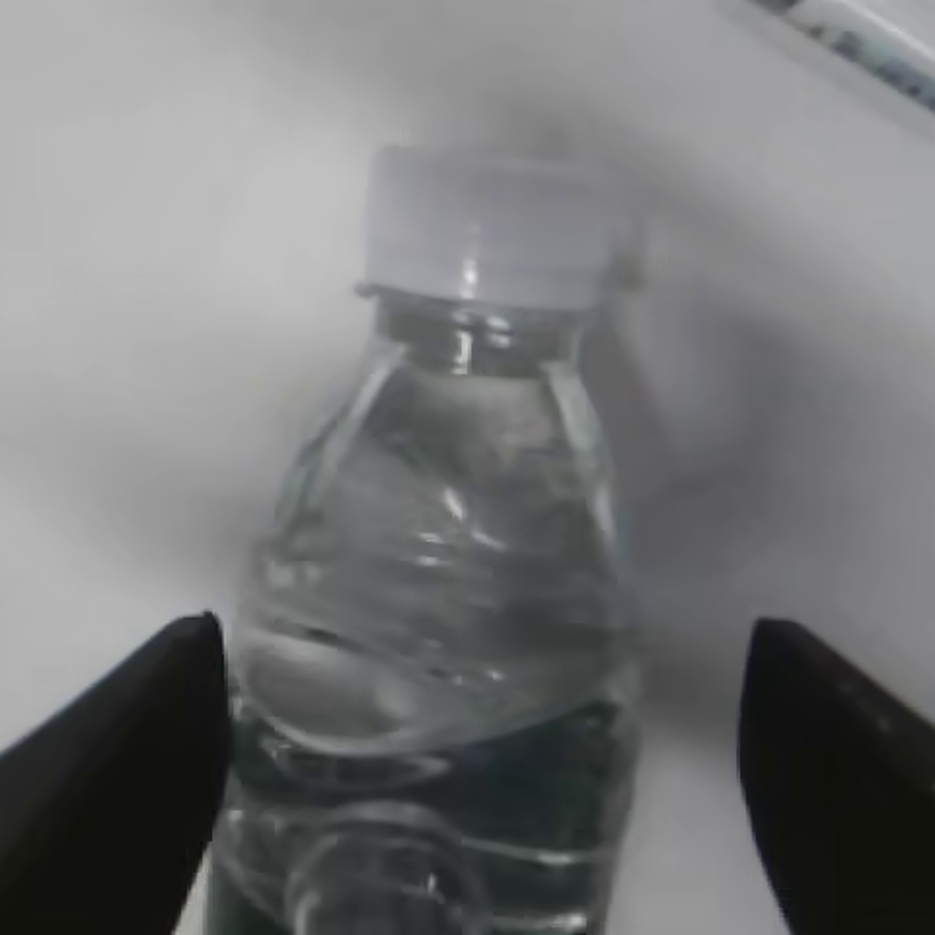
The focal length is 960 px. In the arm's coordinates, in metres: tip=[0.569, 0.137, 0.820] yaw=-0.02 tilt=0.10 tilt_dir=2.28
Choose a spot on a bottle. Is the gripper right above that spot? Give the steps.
Bottle: pixel (445, 587)
Going straight down, the gripper lands at: (490, 639)
Gap right in the picture ~ -0.007 m
Gap up in the picture ~ 0.007 m
Picture right, in the arm's axes = (cos(yaw), sin(yaw)) = (cos(-0.02), sin(-0.02)) = (1.000, -0.020)
Picture up, in the arm's axes = (-sin(yaw), cos(yaw)) = (0.020, 1.000)
Move = gap right * picture right + gap up * picture up = -0.007 * (1.000, -0.020) + 0.007 * (0.020, 1.000) = (-0.007, 0.007) m
Goal = tip + move = (0.569, 0.137) + (-0.007, 0.007) = (0.562, 0.144) m
Length of the move = sqrt((-0.007)**2 + 0.007**2) = 0.010 m
Lined up (within 0.02 m)? 0.010 < 0.02, so yes
